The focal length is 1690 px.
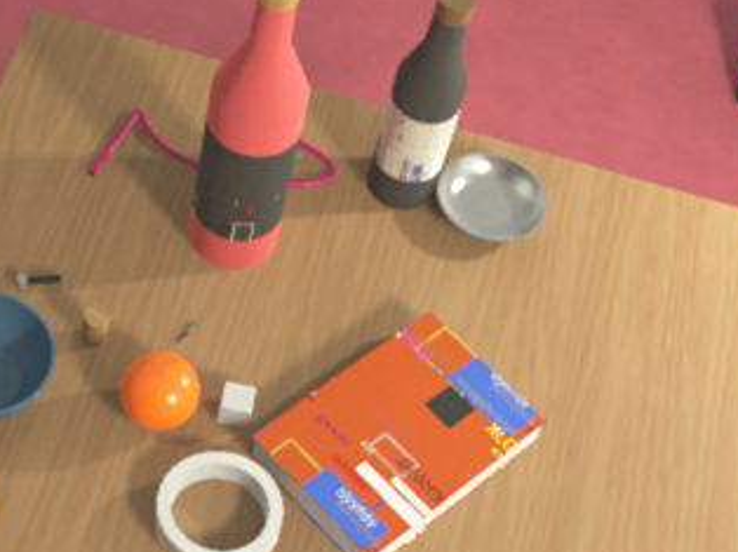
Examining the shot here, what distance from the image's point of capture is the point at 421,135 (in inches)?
56.02

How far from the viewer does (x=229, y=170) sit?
1.332m

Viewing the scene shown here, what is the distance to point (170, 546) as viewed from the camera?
4.107 ft

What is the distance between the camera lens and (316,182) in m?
1.497

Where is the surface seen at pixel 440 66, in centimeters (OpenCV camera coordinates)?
(5.7, -16.8, 137.5)

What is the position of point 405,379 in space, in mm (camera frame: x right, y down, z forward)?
(29, 83, 1363)

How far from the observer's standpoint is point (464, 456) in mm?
1330

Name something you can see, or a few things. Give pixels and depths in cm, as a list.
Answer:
- bottle (252, 132): 129.2 cm

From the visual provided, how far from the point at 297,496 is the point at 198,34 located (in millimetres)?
1453

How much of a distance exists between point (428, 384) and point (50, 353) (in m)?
0.304

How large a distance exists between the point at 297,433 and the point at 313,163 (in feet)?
0.991

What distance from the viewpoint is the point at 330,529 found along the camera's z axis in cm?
129.3

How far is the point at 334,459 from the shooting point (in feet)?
4.289

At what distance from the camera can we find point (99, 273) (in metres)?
1.405
